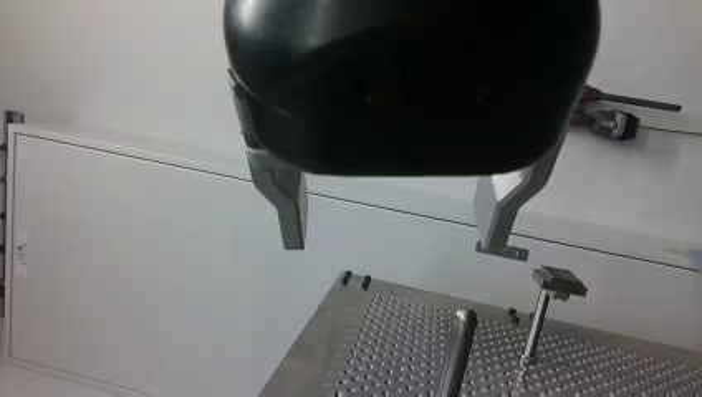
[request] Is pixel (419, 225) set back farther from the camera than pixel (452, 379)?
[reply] Yep.
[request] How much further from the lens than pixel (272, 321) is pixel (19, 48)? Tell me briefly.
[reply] About 0.26 m further away.
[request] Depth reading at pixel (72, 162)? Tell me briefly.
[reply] About 1.31 m from the camera.
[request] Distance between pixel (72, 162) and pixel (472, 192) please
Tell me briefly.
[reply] approx 1.07 m
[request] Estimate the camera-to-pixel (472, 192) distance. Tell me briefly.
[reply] Maybe 1.39 m.
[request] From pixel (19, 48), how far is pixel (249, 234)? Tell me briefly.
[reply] My estimate is 1.01 m.
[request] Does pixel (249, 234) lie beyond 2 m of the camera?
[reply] Nope.
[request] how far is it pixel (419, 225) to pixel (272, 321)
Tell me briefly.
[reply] Somewhere around 0.46 m.
